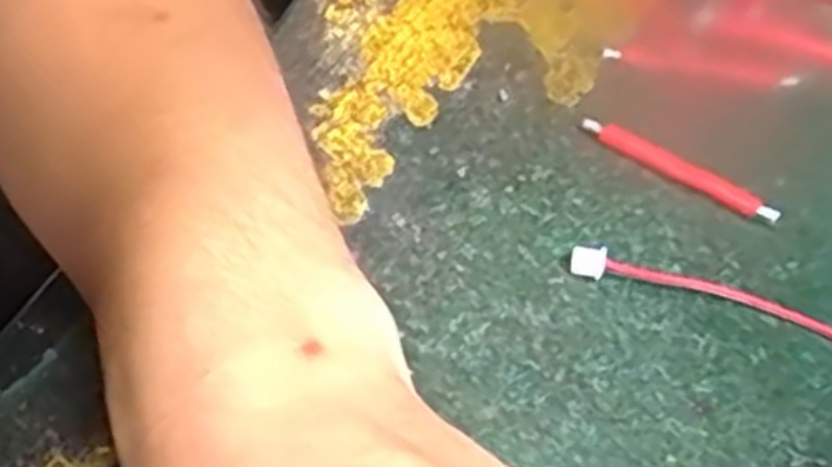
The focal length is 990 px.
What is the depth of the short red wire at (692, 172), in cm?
28.7
